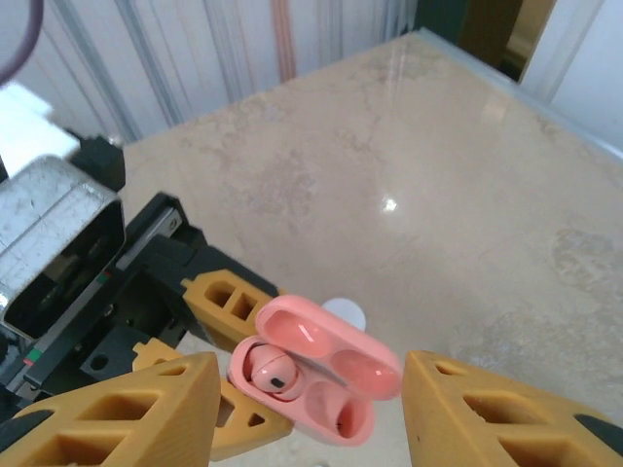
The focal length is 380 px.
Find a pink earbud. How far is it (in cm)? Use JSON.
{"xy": [274, 372], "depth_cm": 13.9}
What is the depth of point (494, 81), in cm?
61.3
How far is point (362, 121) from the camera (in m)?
0.576
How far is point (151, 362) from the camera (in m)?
0.137
